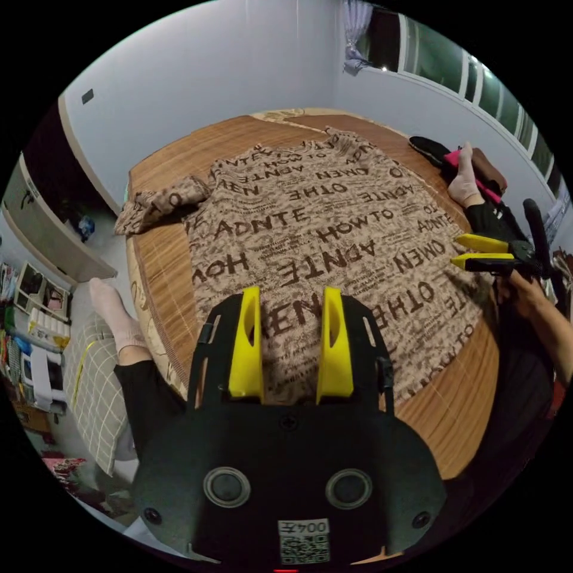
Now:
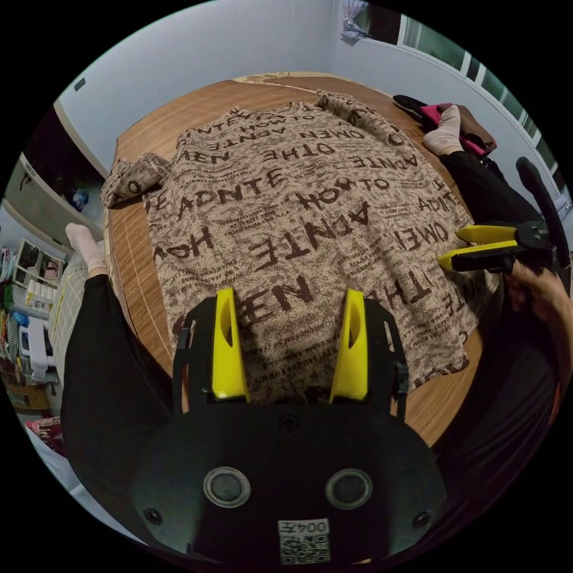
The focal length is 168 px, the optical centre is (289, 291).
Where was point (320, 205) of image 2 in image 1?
[337, 234]
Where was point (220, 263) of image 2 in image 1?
[253, 280]
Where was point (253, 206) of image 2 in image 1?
[281, 235]
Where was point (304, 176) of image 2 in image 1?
[324, 212]
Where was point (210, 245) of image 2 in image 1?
[246, 266]
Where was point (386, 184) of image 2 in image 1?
[391, 214]
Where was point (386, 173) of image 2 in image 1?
[389, 204]
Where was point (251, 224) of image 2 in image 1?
[279, 250]
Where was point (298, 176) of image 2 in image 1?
[318, 212]
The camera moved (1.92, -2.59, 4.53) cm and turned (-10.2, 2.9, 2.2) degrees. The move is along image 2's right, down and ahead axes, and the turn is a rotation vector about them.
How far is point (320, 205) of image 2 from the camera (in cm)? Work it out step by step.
In image 1: (337, 234)
Lens distortion: too large to triangulate
Depth ≈ 23.8 cm
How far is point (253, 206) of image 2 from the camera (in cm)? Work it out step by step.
In image 1: (281, 235)
Lens distortion: too large to triangulate
Depth ≈ 23.5 cm
